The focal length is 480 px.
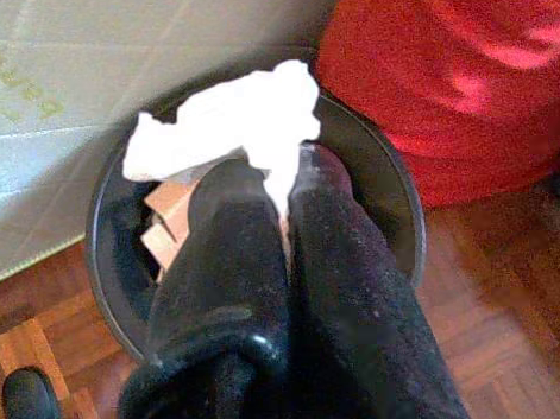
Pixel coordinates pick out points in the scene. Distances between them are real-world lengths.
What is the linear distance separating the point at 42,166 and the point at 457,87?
0.359 m

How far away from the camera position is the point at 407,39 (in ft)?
0.971

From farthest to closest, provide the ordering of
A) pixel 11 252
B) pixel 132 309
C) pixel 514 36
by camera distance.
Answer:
pixel 11 252 → pixel 132 309 → pixel 514 36

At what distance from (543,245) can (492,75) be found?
462 millimetres

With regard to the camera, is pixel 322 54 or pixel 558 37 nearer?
pixel 558 37

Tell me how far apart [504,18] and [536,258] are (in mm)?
538

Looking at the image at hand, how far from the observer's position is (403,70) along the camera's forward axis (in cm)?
32.9

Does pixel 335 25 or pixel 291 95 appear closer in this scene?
pixel 291 95

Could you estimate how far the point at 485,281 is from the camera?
0.693m

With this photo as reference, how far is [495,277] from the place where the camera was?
69.4 centimetres

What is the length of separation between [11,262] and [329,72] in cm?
49.8

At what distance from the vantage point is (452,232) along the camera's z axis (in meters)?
0.703

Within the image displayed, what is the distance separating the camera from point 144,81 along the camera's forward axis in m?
0.395

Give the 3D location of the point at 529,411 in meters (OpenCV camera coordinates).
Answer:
(0.341, 0.277, 0.668)

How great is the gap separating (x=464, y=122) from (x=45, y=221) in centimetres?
46.3

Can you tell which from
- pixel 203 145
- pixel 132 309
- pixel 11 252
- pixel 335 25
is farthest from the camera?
pixel 11 252

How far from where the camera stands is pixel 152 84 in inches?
15.99

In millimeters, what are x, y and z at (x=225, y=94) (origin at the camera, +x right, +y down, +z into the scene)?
(-12, -24, 100)

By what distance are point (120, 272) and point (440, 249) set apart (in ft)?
1.505

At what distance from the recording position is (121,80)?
1.233 feet

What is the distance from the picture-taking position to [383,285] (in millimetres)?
61

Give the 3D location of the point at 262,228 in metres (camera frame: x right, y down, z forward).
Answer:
(-0.003, 0.003, 0.066)

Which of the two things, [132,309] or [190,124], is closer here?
[190,124]
